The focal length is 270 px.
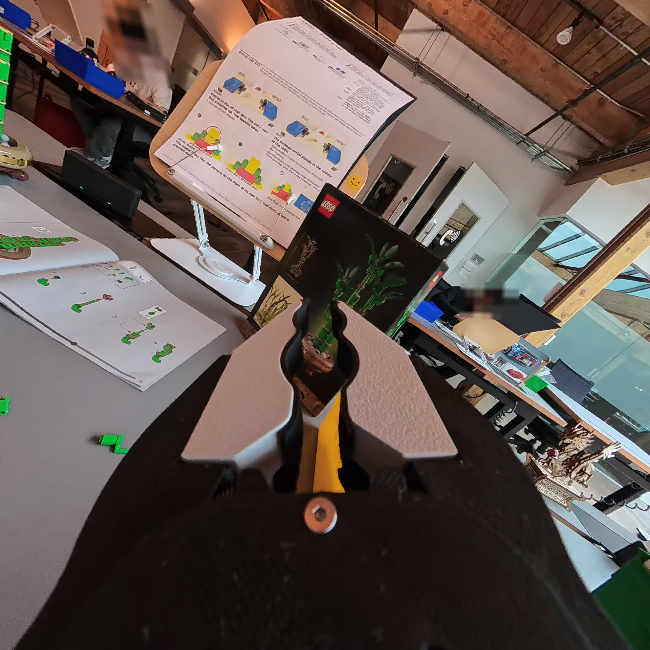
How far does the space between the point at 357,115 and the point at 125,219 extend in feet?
1.56

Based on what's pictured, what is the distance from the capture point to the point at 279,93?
0.46 m

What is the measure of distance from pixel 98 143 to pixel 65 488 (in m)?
3.18

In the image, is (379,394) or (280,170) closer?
(379,394)

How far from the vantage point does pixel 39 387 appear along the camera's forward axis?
0.22 meters

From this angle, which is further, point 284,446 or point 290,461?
point 290,461

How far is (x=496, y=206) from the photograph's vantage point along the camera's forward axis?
155.50 inches

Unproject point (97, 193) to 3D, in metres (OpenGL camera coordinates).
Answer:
(-0.435, 0.251, -0.521)

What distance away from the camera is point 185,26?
16.240 ft

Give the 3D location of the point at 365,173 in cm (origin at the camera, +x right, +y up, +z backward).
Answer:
(6.9, 26.1, -46.9)

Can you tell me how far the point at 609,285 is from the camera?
3.74 m

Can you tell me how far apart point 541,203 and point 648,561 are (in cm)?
488.7

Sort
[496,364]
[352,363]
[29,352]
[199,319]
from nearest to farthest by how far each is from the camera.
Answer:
[352,363] → [29,352] → [199,319] → [496,364]

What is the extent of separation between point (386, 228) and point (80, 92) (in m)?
2.56

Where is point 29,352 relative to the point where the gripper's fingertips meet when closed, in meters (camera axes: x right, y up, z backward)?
(-0.258, -0.037, -0.087)

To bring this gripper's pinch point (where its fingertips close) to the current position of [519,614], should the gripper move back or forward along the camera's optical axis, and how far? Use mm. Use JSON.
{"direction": "back", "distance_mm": 114}

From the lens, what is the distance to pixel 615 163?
299.1 centimetres

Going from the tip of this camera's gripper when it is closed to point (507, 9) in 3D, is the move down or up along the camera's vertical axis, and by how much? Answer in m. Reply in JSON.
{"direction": "up", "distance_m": 3.229}

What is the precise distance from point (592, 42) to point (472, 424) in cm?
444.5

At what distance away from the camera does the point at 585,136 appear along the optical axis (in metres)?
3.50

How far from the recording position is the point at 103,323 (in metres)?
0.31

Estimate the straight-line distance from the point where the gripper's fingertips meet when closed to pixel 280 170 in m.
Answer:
0.41

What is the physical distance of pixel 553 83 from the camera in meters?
3.00

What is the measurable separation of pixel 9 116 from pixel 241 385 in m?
1.00

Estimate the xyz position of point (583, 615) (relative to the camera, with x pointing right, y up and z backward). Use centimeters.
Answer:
(4.0, -4.5, -4.2)

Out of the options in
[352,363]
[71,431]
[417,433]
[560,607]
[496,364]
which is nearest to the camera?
[560,607]

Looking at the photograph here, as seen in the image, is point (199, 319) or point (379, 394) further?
point (199, 319)
